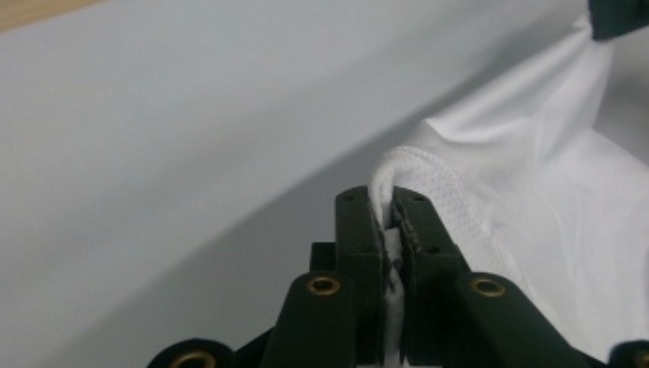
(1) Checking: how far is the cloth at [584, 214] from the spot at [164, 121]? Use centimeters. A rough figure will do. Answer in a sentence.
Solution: A straight line from the cloth at [584, 214] to the spot at [164, 121] would be 21 cm long.
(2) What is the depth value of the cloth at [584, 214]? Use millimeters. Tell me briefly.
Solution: The cloth at [584, 214] is at a depth of 203 mm.
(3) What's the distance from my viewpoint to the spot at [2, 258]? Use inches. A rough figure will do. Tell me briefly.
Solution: The depth of the spot at [2, 258] is 6 in.
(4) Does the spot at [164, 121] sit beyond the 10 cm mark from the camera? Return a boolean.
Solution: True
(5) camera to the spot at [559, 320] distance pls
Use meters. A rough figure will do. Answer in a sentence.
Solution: Looking through the camera, the spot at [559, 320] is about 0.17 m away.
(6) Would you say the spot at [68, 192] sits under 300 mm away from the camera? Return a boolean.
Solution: True
